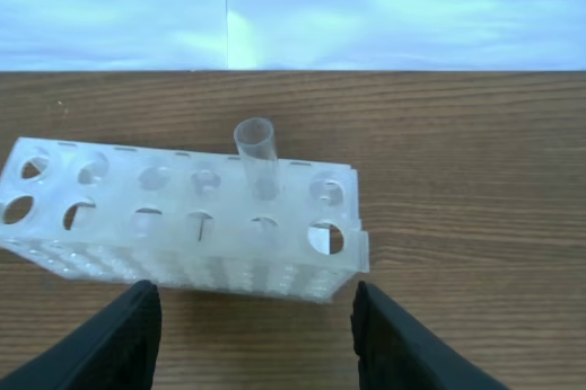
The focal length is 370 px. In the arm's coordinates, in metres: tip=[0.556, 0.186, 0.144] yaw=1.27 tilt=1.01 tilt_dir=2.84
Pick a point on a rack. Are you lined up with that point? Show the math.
Rack: pixel (177, 228)
Going straight down, the gripper lands at: (254, 359)
Gap right in the image ≈ -0.039 m
Gap up in the image ≈ 0.050 m
Image right, in the arm's axes = (cos(yaw), sin(yaw)) = (cos(1.27), sin(1.27)) = (0.296, 0.955)
Image up, in the arm's axes = (-sin(yaw), cos(yaw)) = (-0.955, 0.296)
Move = gap right × image right + gap up × image up = -0.039 × (0.296, 0.955) + 0.050 × (-0.955, 0.296) = (-0.059, -0.022) m
New position = tip + move = (0.556, 0.186) + (-0.059, -0.022) = (0.497, 0.164) m
Length of the move = √((-0.059)² + (-0.022)²) = 0.063 m
Lined up (within 0.02 m)? 0.063 ≥ 0.02, so no
